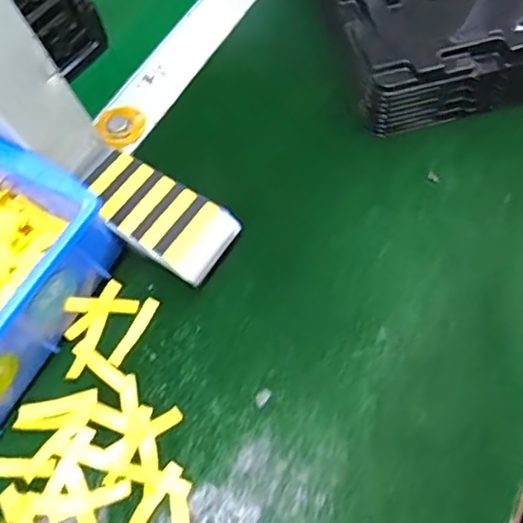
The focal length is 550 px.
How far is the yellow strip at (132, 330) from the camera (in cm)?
30.6
